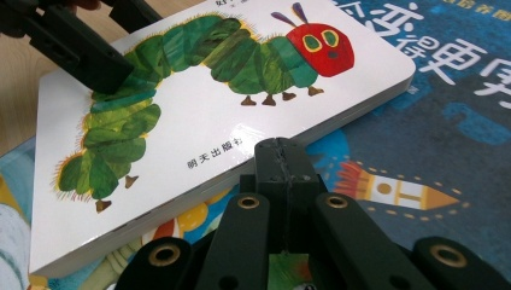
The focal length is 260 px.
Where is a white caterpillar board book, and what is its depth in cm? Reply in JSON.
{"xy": [210, 109], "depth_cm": 11.0}
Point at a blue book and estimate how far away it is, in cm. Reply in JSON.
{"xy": [457, 77], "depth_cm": 11.9}
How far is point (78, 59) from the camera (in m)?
0.123
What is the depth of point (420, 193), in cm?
9.6
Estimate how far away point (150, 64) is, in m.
0.150
